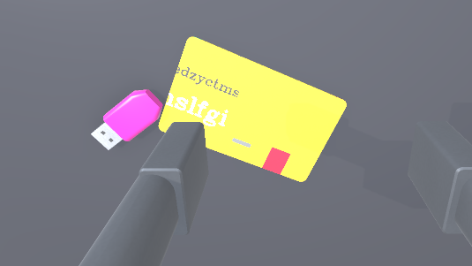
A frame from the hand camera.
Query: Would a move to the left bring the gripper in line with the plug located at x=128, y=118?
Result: Yes
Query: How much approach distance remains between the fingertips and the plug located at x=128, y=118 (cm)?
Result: 5.5 centimeters
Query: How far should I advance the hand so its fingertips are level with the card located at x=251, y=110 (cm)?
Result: 6.3 centimeters
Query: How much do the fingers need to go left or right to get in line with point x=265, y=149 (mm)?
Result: Left 18 millimeters
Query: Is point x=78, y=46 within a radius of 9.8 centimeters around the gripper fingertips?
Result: No
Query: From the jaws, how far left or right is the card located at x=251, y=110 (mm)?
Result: Left 24 millimeters
